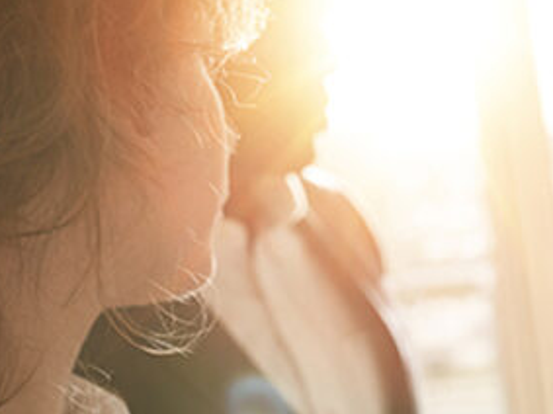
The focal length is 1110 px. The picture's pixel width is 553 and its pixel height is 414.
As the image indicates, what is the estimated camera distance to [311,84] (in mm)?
1209

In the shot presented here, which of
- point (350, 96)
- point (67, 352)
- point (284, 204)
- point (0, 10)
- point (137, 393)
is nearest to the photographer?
point (0, 10)

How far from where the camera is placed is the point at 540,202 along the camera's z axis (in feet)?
8.73

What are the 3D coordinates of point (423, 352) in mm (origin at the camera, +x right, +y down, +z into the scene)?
(390, 387, 2972)

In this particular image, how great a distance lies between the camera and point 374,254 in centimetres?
178

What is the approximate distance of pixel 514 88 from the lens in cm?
265

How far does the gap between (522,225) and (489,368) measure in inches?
16.0

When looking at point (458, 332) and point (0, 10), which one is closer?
point (0, 10)

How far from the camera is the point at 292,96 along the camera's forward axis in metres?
1.22

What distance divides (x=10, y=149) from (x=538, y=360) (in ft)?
7.41

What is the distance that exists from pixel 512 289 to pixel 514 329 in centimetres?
10

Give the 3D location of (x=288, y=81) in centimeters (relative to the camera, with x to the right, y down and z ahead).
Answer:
(1, -14, 120)

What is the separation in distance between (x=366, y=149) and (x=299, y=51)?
1604 millimetres

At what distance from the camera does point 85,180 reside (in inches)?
25.7

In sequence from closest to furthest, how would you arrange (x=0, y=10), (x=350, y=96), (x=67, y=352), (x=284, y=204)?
1. (x=0, y=10)
2. (x=67, y=352)
3. (x=284, y=204)
4. (x=350, y=96)

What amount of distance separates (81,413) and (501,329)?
79.7 inches

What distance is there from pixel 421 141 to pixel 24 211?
220cm

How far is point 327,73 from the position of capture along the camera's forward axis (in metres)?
1.22

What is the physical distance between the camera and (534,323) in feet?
8.82

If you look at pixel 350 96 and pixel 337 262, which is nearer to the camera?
pixel 337 262

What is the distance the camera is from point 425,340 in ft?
9.76

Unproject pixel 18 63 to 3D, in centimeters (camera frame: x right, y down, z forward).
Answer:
(-14, -8, 61)

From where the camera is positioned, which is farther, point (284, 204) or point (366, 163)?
point (366, 163)
